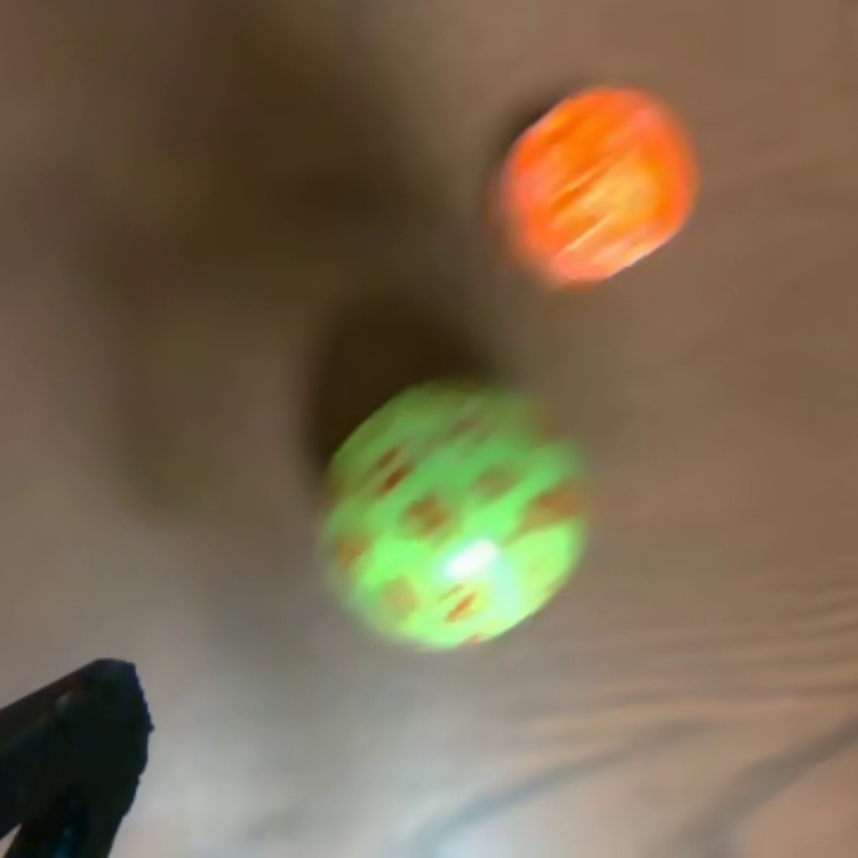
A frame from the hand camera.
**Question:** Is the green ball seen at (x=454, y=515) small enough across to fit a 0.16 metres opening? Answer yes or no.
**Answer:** yes

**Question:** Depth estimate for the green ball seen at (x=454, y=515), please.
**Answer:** The camera is 16.8 centimetres from the green ball seen at (x=454, y=515).

